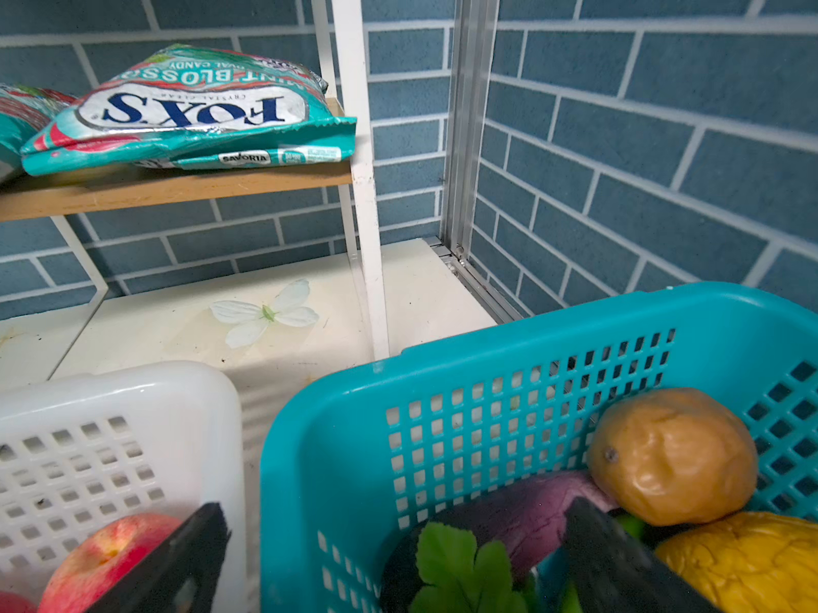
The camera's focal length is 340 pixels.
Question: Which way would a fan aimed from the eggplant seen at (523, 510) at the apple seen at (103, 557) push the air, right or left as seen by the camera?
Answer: Left.

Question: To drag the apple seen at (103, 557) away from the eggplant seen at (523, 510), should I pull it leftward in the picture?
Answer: Yes.

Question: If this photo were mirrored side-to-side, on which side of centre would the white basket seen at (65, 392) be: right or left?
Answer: Right.

